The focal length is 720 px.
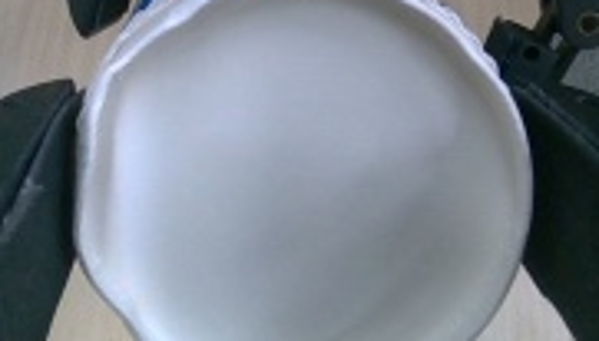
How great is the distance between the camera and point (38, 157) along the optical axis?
0.079 metres

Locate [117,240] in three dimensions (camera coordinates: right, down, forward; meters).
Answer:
(-0.022, 0.008, 0.088)

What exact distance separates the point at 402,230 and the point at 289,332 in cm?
1.9

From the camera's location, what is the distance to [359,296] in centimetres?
9.3

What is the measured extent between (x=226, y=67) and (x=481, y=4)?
0.269 metres

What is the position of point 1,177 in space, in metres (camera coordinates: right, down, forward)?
(-0.031, 0.001, 0.073)

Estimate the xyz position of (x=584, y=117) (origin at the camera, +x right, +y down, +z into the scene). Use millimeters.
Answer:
(34, -7, 89)

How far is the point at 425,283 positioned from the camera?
93 mm

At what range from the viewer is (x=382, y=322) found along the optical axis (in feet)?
0.308

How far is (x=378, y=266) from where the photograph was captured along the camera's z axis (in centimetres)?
9.2

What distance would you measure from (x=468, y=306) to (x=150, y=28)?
0.052m

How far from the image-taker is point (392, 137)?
3.44 inches

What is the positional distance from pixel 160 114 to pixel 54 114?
0.045ft

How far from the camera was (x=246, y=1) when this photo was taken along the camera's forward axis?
0.080 metres

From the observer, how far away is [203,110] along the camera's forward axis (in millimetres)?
85

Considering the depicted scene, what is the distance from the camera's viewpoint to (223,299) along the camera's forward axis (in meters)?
0.091
